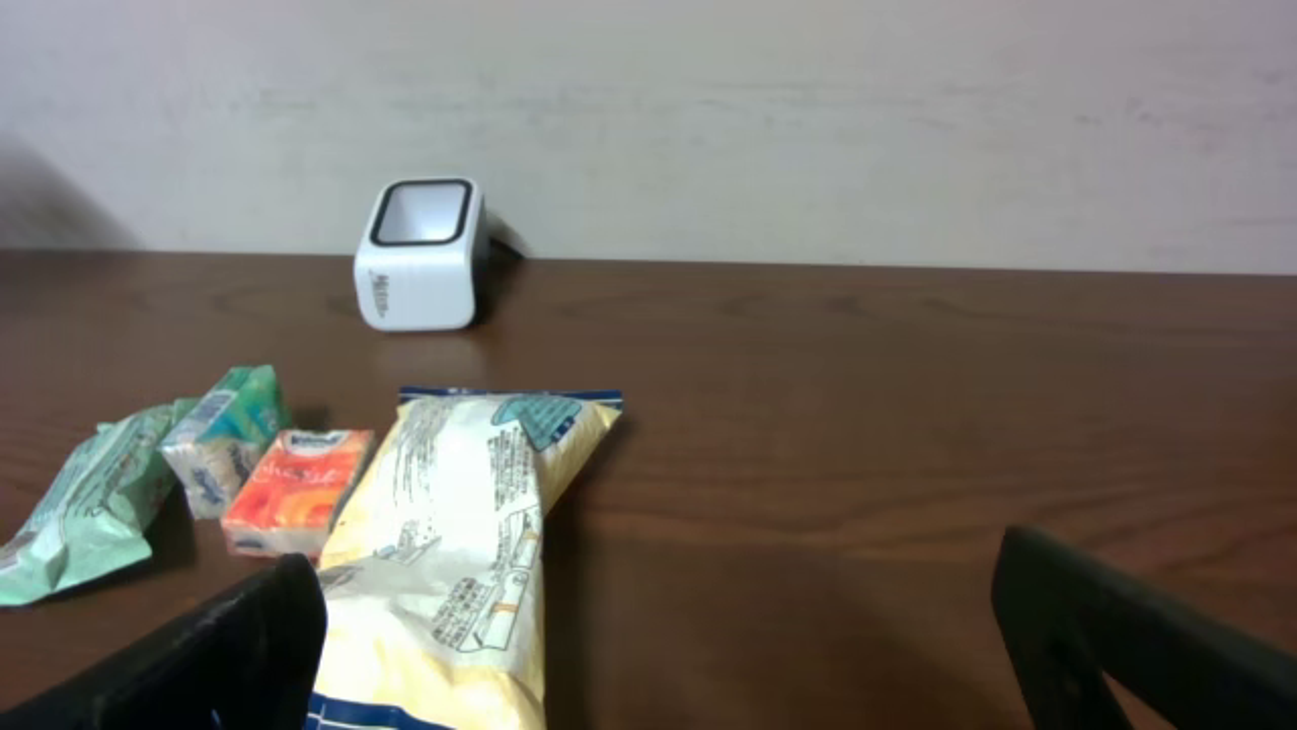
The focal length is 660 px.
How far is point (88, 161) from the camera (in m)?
0.625
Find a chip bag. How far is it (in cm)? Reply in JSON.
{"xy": [430, 558], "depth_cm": 26.4}
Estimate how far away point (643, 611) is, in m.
0.288
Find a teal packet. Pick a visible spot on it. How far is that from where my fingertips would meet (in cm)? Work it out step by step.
Where the fingertips would meet: at (641, 604), depth ≈ 9.5 cm
Teal packet: at (217, 443), depth ≈ 32.3 cm
Ahead = object depth − fingertip depth = 32.3 − 9.5 = 22.8 cm
Right of the fingertips ≈ -21.0 cm
Down from the fingertips ≈ 0.5 cm
Total distance = √(ahead² + right² + down²) = √(22.8² + (-21.0)² + 0.5²) = 31.0 cm
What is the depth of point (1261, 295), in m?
0.530
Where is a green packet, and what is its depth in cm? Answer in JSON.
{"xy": [78, 540], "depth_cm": 29.1}
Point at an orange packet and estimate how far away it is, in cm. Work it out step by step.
Position in the image: (309, 469)
Edges: (261, 553), (323, 433)
Span in pixels = √((323 − 261)² + (553 − 433)²) = 135 px
Physical span ≈ 6.9 cm
Distance = focal length × physical span / span in pixels = 660 × 6.9 / 135 = 33.7 cm
